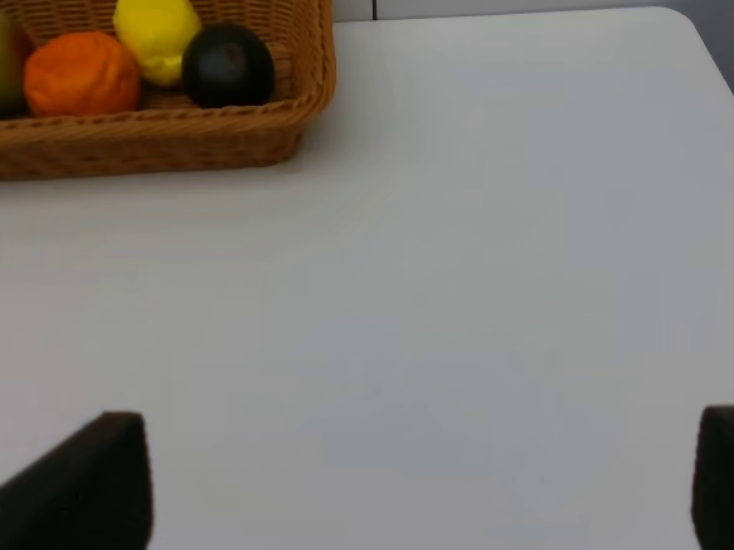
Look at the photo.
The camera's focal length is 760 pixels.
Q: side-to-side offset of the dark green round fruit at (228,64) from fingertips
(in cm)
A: 11.9 cm to the left
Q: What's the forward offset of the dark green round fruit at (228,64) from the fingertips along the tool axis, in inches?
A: 16.6 in
